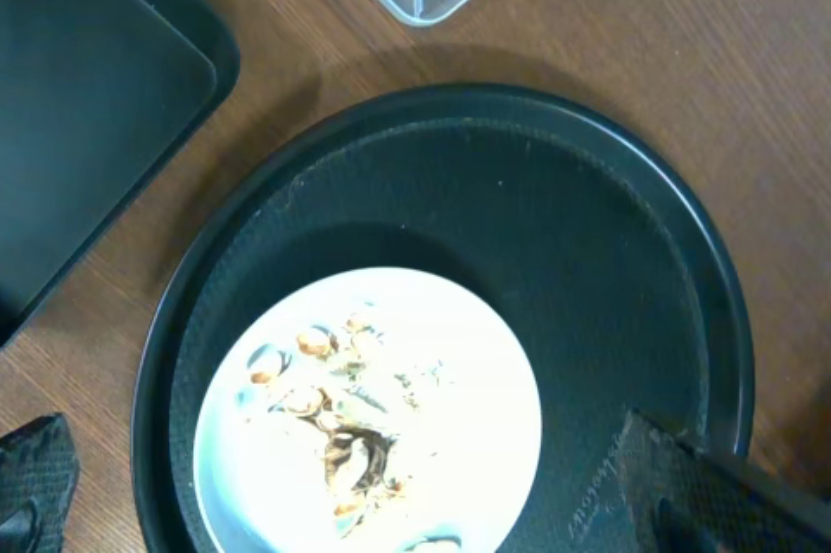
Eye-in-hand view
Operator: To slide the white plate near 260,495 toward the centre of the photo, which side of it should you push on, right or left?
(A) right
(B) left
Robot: B
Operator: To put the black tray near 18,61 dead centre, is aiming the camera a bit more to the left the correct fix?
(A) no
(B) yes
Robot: B
